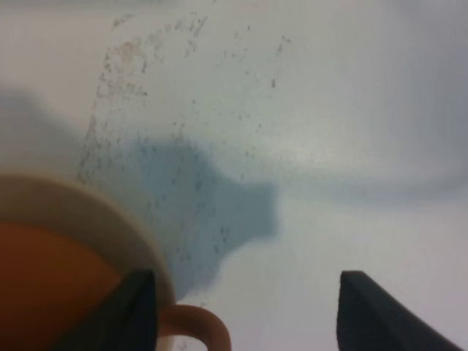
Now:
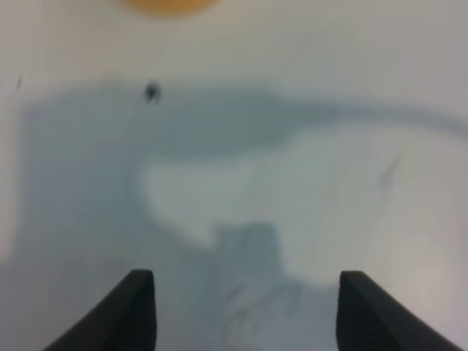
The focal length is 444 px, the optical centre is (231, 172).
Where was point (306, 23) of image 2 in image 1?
out of view
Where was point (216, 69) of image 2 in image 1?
out of view
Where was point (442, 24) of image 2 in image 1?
out of view
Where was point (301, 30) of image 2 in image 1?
out of view
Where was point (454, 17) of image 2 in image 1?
out of view
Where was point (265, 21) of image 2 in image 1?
out of view
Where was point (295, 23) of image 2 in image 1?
out of view
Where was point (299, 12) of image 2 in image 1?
out of view
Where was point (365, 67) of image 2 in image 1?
out of view
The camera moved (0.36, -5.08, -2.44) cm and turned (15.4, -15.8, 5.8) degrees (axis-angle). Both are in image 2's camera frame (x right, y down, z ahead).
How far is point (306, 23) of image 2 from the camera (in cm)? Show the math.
Match in image 1: out of view, so can't triangulate
Depth by eye: about 18.8 cm
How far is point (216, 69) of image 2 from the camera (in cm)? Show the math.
Match in image 1: out of view, so can't triangulate
Depth by eye: about 19.7 cm
